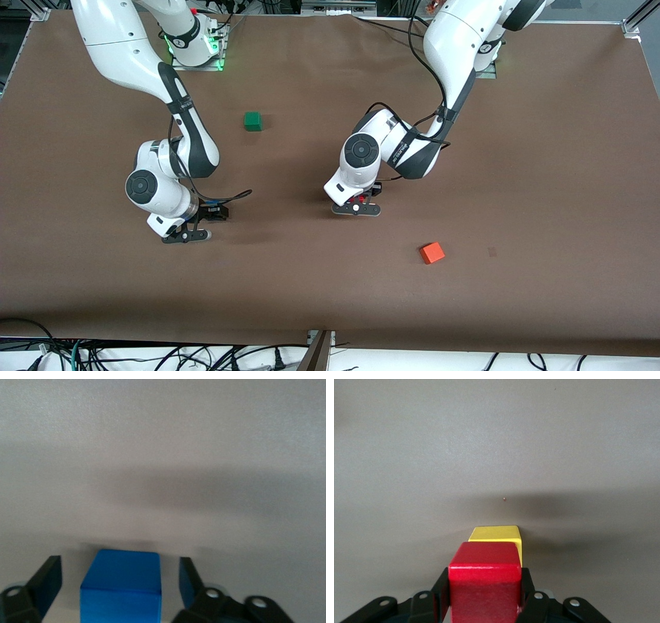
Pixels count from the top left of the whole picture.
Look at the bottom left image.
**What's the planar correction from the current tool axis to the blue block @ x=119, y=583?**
1 mm left and 3 mm down

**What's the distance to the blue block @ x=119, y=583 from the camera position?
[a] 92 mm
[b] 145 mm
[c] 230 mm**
b

